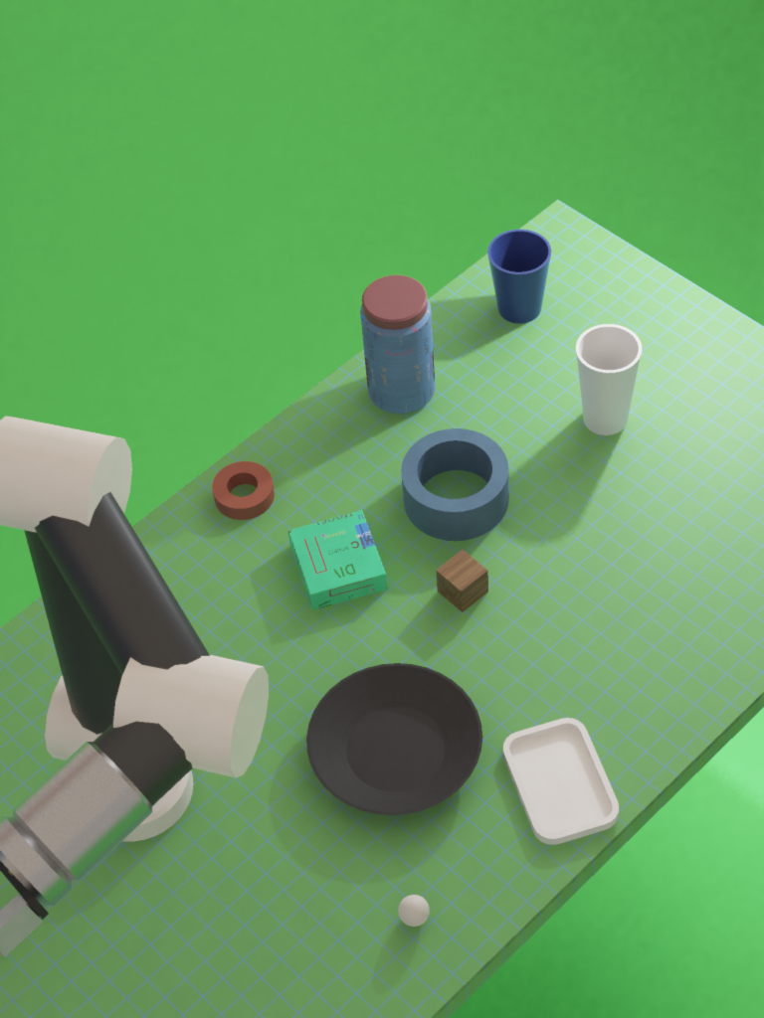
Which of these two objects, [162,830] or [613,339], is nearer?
[162,830]

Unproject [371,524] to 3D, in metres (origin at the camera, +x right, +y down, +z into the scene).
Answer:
(-0.011, 0.016, 1.986)

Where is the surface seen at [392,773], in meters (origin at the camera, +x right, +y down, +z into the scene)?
(0.010, 0.245, 1.801)

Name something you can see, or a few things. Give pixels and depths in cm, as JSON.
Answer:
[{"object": "cube", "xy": [462, 581], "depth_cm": 189.2}]

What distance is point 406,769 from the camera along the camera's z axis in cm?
180.3

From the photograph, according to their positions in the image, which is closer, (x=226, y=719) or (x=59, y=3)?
(x=226, y=719)

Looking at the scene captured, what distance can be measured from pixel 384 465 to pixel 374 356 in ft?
0.377

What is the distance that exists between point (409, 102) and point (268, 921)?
6.442ft

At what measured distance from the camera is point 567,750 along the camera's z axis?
1807 millimetres

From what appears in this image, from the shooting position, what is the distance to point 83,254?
318.2cm

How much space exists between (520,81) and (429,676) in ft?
5.887

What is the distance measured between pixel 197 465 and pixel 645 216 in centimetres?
85.4

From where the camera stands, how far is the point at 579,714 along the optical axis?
1833mm

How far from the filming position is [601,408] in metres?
2.001

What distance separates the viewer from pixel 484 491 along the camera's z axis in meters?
1.942

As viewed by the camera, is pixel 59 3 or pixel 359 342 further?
pixel 59 3

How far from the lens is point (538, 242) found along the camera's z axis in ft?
6.920

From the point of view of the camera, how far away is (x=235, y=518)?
1999 mm
